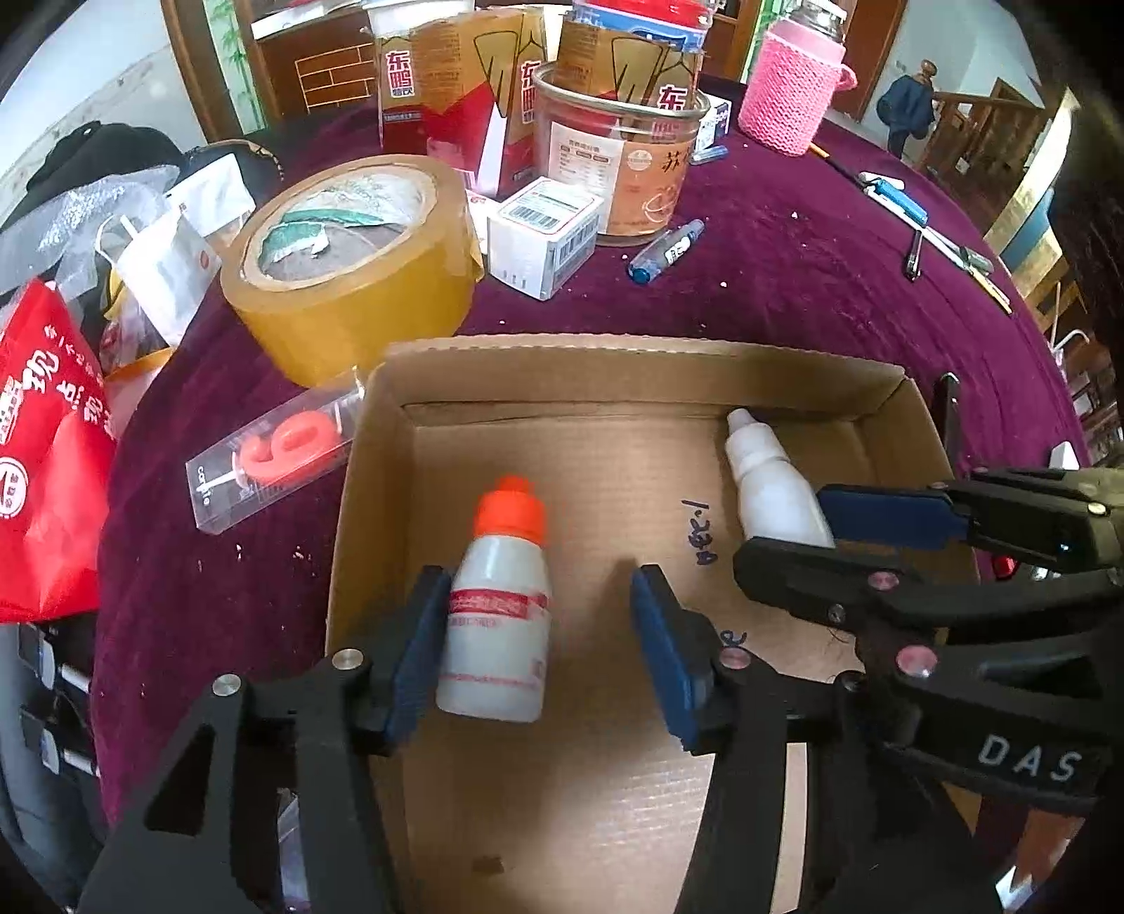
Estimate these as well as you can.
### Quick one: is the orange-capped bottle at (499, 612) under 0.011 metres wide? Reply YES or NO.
NO

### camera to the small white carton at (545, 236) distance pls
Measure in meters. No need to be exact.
0.15

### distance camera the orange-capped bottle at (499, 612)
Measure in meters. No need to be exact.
0.10

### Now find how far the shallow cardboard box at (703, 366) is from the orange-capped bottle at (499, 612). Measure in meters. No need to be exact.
0.10

